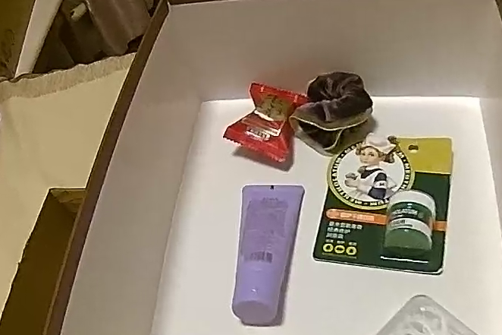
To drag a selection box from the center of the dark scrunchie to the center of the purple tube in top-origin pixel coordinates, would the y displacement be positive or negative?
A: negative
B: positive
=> B: positive
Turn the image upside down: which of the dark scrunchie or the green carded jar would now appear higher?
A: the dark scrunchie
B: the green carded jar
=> B: the green carded jar
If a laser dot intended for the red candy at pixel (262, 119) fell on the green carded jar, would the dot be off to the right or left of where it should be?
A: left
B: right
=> B: right
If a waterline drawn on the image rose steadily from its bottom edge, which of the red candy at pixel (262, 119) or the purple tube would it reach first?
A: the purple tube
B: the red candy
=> A: the purple tube
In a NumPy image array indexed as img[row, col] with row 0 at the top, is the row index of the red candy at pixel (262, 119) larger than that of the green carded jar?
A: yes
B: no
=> B: no
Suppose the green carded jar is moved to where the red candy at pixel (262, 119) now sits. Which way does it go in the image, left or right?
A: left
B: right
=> A: left
